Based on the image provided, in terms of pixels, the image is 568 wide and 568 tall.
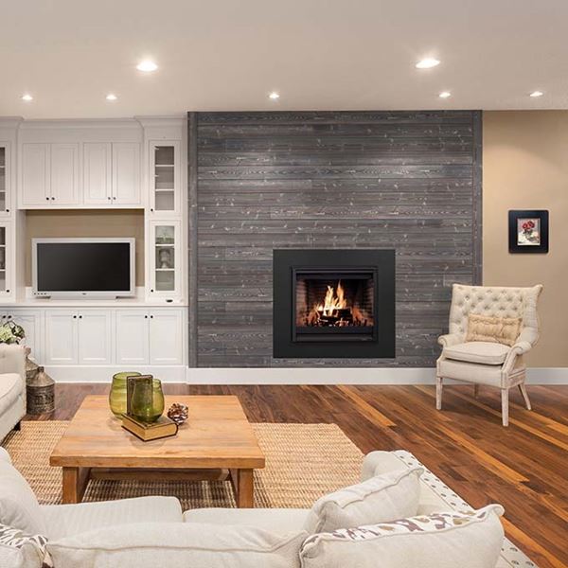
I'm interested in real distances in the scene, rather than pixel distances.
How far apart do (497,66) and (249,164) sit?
2.42 m

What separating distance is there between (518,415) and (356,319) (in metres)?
1.85

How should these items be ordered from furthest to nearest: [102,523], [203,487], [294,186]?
1. [294,186]
2. [203,487]
3. [102,523]

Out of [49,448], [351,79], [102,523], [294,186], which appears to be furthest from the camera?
[294,186]

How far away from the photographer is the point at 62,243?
596cm

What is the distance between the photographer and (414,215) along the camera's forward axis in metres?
5.65

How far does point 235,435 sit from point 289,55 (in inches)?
109

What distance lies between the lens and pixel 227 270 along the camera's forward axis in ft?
18.4

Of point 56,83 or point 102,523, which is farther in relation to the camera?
point 56,83

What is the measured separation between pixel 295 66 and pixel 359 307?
255cm

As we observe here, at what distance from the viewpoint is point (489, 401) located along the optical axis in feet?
16.3

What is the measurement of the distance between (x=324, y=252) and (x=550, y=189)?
94.4 inches

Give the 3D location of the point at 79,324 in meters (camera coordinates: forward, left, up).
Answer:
(5.72, 2.11, -0.41)

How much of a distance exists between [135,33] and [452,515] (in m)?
3.54

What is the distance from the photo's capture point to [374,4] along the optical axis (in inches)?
127

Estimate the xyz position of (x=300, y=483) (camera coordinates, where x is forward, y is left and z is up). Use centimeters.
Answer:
(307, -9, -110)

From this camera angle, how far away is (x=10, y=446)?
367cm

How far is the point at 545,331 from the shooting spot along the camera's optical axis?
18.6 feet

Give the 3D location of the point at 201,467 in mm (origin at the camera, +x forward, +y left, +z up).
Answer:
(2428, 362, -800)

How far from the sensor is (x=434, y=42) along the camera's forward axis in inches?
151

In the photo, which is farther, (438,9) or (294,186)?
(294,186)

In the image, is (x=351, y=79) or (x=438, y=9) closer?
(x=438, y=9)

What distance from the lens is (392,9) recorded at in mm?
3314
